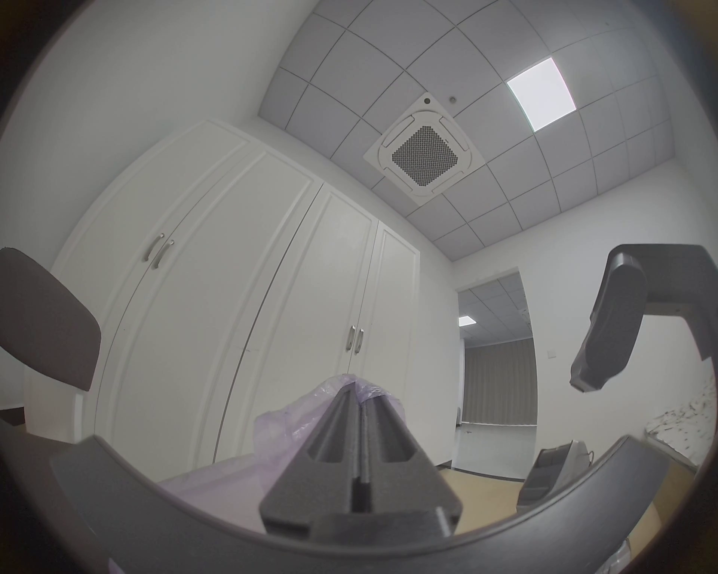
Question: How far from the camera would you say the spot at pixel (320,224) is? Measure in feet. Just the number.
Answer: 2.9

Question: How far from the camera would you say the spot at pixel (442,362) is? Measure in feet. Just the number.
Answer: 6.8

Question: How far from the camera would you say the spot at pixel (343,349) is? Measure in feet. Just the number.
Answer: 2.5

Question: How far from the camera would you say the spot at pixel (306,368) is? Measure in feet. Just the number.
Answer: 2.1

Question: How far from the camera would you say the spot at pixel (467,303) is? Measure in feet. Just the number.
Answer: 13.1

